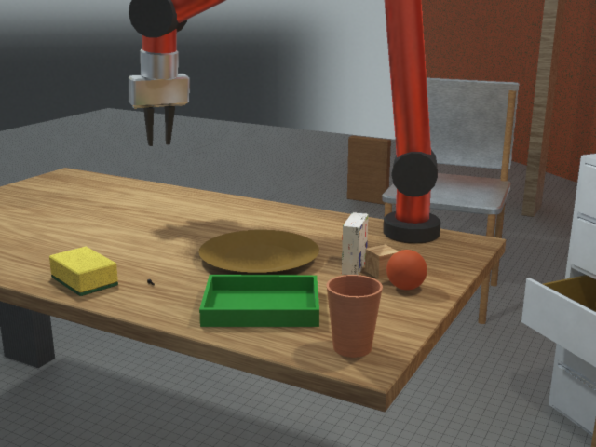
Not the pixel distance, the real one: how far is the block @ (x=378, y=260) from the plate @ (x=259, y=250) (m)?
0.24
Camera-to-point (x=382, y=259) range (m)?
1.24
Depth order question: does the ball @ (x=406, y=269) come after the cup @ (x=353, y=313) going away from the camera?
Yes
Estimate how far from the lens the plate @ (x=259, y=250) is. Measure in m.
1.37
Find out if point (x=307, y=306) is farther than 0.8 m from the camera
Yes
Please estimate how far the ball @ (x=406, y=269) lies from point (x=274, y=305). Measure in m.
0.22
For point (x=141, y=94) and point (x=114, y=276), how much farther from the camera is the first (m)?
0.21
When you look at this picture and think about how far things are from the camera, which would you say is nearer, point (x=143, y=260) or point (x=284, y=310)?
point (x=284, y=310)
